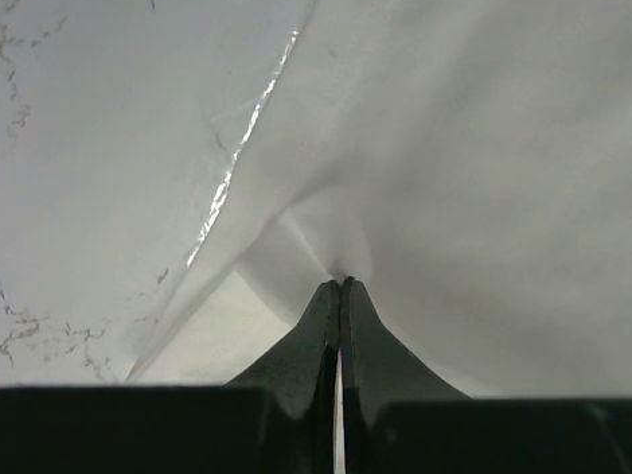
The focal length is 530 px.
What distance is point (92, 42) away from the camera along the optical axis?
0.164m

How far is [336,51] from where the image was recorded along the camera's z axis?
155mm

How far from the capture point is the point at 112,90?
0.169 m

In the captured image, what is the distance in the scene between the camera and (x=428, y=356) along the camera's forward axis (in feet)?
0.625

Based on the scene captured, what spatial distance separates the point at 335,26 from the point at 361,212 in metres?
0.058

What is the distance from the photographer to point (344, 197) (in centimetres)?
17.1

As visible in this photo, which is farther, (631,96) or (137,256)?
(137,256)

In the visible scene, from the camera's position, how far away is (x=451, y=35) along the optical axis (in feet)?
0.489

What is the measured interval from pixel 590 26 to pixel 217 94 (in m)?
0.112

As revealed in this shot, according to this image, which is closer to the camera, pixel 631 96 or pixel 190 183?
pixel 631 96

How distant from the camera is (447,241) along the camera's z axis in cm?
17.3

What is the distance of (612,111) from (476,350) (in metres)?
0.091

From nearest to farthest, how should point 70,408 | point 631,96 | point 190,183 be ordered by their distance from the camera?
point 70,408 < point 631,96 < point 190,183

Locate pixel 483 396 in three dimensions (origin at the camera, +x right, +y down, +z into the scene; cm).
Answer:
(6.2, 5.9, 19.3)

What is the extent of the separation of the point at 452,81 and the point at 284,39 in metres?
0.051

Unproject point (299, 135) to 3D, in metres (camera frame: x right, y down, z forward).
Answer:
(-0.005, -0.032, 0.166)

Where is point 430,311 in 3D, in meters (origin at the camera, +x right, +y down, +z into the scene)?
(0.041, 0.026, 0.184)

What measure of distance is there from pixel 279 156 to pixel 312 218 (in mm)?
23

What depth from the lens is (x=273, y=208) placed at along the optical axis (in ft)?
0.577

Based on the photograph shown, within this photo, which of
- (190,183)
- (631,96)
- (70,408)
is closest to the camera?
(70,408)

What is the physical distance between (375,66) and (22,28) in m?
0.110

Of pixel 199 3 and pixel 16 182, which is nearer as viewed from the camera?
pixel 199 3

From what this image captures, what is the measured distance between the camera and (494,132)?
0.516 feet
